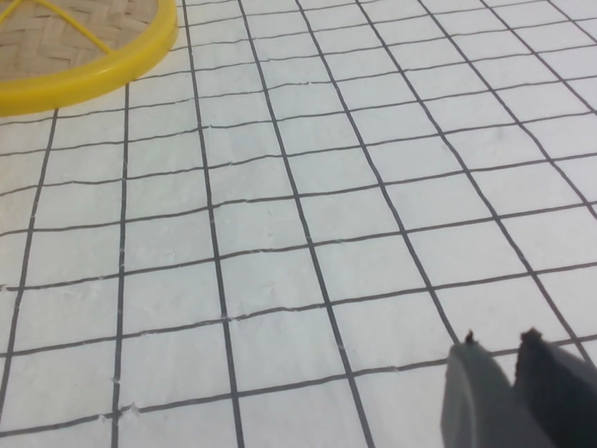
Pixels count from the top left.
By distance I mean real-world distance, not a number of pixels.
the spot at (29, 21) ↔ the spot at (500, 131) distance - 13.7 in.
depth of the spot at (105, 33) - 18.3 in.
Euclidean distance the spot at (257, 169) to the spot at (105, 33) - 7.4 in.
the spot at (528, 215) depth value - 13.1 in.
